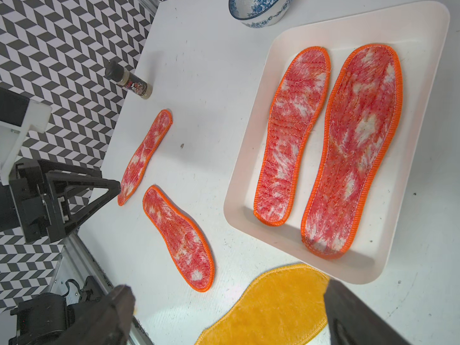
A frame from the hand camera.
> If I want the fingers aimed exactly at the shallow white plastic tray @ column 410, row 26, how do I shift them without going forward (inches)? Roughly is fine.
right: 8 and up: 4
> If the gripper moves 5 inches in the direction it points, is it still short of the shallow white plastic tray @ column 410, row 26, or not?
yes
